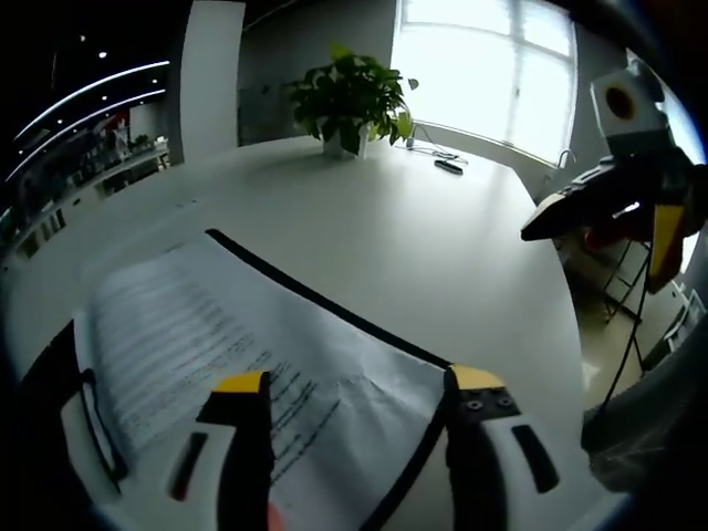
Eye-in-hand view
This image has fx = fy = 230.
The potted plant seen at x=349, y=100 has a depth from the camera of 20 inches.
The actual distance between the top page seen at x=211, y=333 and the potted plant seen at x=349, y=100 is close to 24 inches.
Depth comparison of the point at x=173, y=208 and the point at x=181, y=340: the farther is the point at x=173, y=208.
In this image, the depth of the top page seen at x=211, y=333 is roughly 5 inches.
The distance between the camera and the point at x=208, y=351 comes out to 5 inches.
The picture puts the point at x=356, y=71 at a depth of 19 inches.
The range from the camera to the point at x=279, y=297 is 7 inches.
